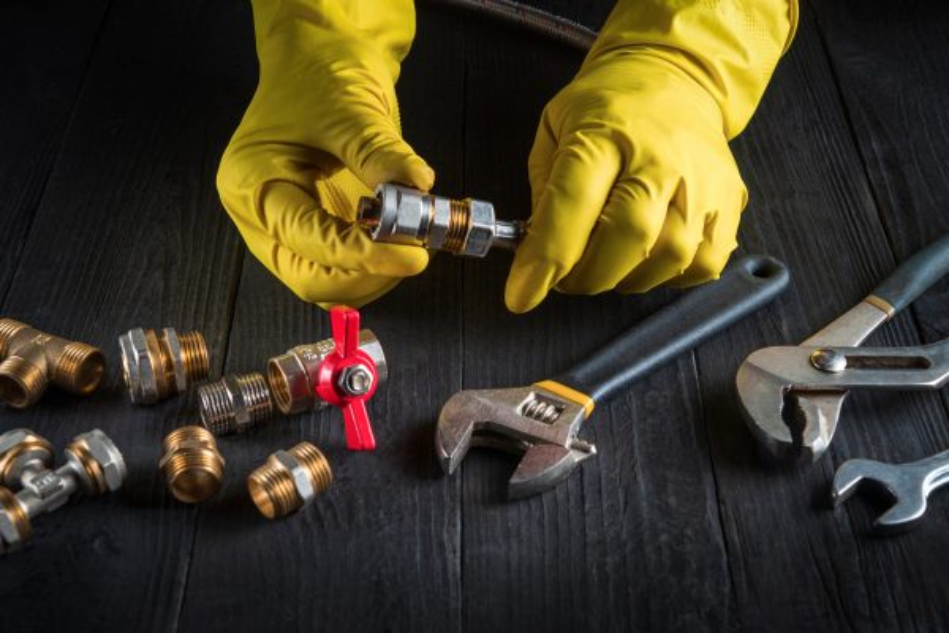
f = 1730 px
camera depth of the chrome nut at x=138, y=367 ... 95.9 centimetres
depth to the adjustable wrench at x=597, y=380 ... 98.9 centimetres
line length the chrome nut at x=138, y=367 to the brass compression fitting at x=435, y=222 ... 18.6 centimetres
